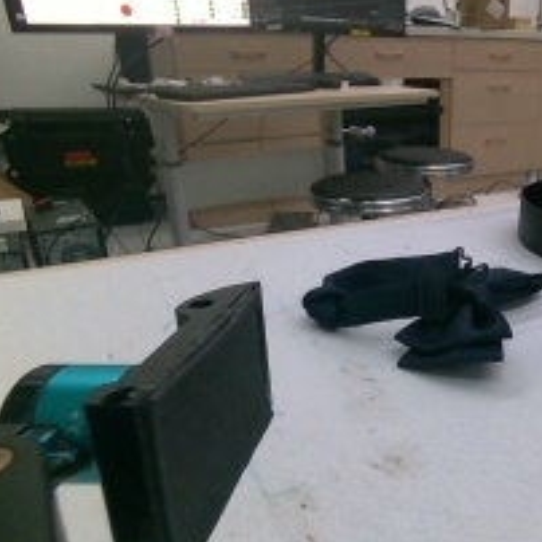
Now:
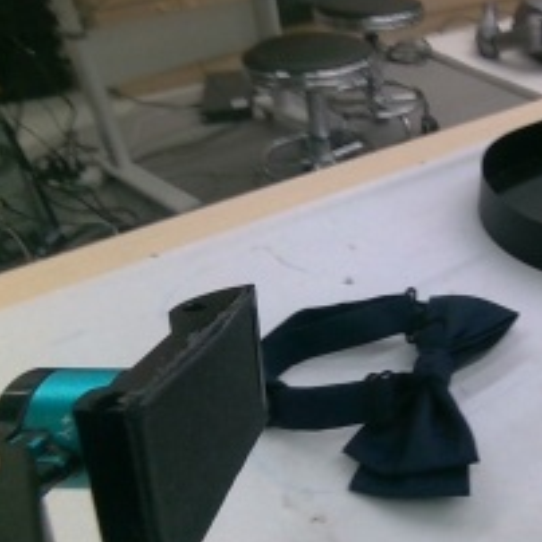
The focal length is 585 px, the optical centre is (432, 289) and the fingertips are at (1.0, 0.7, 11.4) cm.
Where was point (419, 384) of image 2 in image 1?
[462, 300]
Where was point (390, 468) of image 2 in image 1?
[435, 345]
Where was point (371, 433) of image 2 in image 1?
[419, 329]
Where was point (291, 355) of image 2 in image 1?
[354, 287]
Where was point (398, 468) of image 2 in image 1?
[442, 343]
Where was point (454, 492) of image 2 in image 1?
[490, 358]
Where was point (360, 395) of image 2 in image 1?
[415, 293]
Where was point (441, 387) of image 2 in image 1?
[481, 300]
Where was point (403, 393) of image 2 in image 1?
[449, 302]
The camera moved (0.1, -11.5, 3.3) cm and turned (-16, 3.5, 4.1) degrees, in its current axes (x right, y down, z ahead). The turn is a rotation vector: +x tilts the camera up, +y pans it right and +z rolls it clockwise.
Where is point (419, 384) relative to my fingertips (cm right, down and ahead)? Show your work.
In image 1: (462, 300)
Lens distortion: small
Without the rotation = (462, 300) rotated by (16, -3.5, -4.1) degrees = (421, 132)
Disparity in y = 132 - 384 = -252 px
Pixels from centre = 132 - 289 = -157 px
Depth = (focal length × move down - pixels from centre × move ahead) / disparity = (585 × (-11.5) - (-157) × 3.3) / (-252) = (-6727.5 - (-518.1)) / (-252) = -6209.4 / (-252) = 24.6 cm
Right of the camera = (x - centre x) × depth / focal length = (419 - 432) × 24.6 / 585 = -0.5 cm
Down from the camera = (y - centre y) × depth / focal length = (384 - 289) × 24.6 / 585 = 4.0 cm
Offset = (right, down, depth) - fingertips = (-0.5, 4.0, 24.6) - (1.0, 0.7, 11.4) = (-1.5, 3.3, 13.2) cm
Would the fingertips close on that exact spot? no
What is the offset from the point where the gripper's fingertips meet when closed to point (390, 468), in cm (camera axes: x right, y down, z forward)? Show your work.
In image 1: (435, 345)
Lens distortion: small
Without the rotation = (435, 345) rotated by (16, -3.5, -4.1) degrees = (397, 181)
Disparity in y = 181 - 468 = -287 px
Pixels from centre = 181 - 289 = -108 px
Depth = (focal length × move down - pixels from centre × move ahead) / disparity = (585 × (-11.5) - (-108) × 3.3) / (-287) = (-6727.5 - (-356.4)) / (-287) = -6371.1 / (-287) = 22.2 cm
Right of the camera = (x - centre x) × depth / focal length = (390 - 432) × 22.2 / 585 = -1.6 cm
Down from the camera = (y - centre y) × depth / focal length = (468 - 289) × 22.2 / 585 = 6.8 cm
Offset = (right, down, depth) - fingertips = (-1.6, 6.8, 22.2) - (1.0, 0.7, 11.4) = (-2.6, 6.1, 10.8) cm
Would the fingertips close on that exact spot? no
